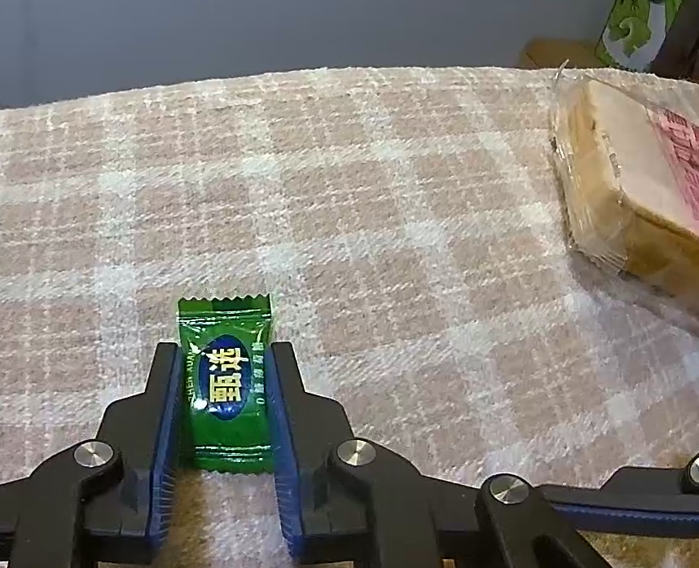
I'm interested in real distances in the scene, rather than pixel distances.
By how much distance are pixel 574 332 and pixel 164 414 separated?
0.431 ft

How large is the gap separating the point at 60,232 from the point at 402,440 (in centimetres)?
11.9

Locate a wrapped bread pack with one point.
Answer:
[658, 194]

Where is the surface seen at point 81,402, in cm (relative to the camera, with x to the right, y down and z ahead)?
(-6.7, 3.3, 11.4)

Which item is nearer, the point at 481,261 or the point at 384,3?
the point at 481,261

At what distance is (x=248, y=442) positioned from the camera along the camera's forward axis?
0.373 feet

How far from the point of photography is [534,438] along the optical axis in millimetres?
137

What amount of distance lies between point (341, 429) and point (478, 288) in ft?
0.27

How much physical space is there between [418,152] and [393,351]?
8.2cm

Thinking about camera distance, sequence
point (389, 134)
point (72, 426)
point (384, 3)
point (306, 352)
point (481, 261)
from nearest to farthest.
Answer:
point (72, 426), point (306, 352), point (481, 261), point (389, 134), point (384, 3)

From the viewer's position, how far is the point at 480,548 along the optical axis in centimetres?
7.3

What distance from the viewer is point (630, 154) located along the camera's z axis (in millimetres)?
163

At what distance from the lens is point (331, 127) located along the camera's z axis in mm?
183

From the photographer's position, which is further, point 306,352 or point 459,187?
point 459,187

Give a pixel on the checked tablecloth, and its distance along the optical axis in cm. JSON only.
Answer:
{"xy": [316, 210], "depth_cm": 16.1}

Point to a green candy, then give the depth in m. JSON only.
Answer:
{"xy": [224, 383], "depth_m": 0.117}

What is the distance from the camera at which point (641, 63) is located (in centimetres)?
71.0

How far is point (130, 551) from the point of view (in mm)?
66

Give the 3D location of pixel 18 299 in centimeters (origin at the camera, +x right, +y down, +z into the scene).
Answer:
(-9.5, 0.7, 12.2)

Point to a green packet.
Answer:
(646, 2)

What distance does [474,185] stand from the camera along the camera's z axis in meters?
0.18
